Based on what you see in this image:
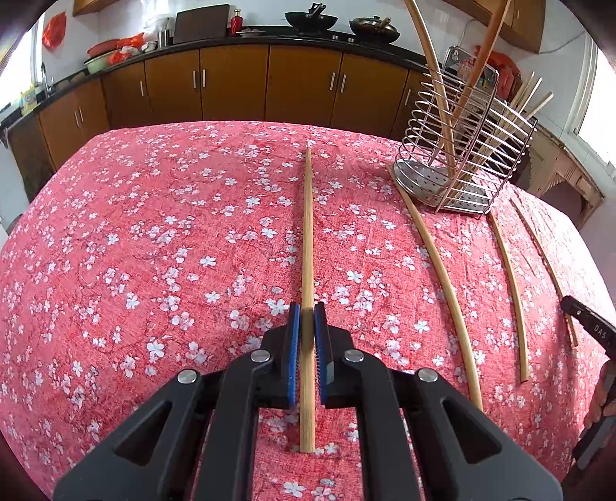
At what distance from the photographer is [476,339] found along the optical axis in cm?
12.9

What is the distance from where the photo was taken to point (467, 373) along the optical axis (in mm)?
111

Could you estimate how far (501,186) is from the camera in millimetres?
186

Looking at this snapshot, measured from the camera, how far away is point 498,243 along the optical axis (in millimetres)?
202

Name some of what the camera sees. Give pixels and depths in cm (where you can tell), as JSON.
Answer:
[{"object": "wire utensil rack", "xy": [466, 153]}, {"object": "wooden chopstick", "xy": [308, 246], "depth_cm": 15.7}, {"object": "tabletop", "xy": [153, 231], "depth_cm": 15.2}, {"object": "outermost", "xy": [546, 269]}]

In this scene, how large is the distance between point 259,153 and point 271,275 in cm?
15.1

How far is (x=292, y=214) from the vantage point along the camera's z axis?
181mm

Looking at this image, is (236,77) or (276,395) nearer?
(276,395)

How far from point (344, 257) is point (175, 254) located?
116 mm

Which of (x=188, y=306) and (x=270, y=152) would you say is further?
(x=270, y=152)

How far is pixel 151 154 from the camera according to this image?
220mm

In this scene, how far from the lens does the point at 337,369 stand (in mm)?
73

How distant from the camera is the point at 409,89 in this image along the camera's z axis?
3.345 ft

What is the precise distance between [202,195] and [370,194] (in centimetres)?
15.1

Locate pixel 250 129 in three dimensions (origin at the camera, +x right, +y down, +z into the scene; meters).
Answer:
(-0.075, -0.158, 0.276)

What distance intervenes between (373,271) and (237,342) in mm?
98

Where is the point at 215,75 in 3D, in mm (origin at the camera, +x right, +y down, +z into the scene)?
(-495, -941, 950)

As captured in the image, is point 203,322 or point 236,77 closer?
point 203,322
